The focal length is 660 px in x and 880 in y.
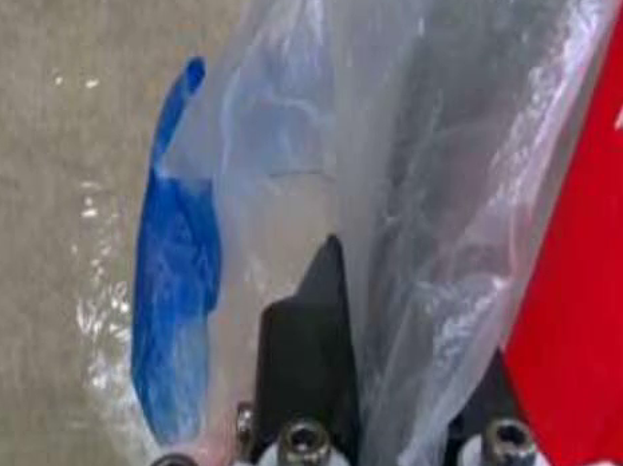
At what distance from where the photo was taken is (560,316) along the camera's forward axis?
157mm

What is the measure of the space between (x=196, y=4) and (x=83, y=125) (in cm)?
18.7

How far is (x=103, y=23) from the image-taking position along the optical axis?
0.653 metres

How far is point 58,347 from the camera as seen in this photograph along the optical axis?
19.27 inches

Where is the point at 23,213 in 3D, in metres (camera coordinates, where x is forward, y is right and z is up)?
(0.527, -0.234, 0.011)

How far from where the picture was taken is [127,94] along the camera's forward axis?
62.5cm

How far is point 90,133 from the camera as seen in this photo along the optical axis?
1.933ft

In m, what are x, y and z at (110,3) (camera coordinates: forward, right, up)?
(0.669, -0.203, 0.173)

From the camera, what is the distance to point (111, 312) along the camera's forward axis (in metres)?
0.519

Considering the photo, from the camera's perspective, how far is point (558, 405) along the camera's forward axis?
0.518ft

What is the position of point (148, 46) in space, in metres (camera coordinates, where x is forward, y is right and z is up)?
(0.663, -0.164, 0.140)

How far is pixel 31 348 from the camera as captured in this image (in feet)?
1.579

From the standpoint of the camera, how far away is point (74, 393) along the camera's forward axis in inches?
18.83
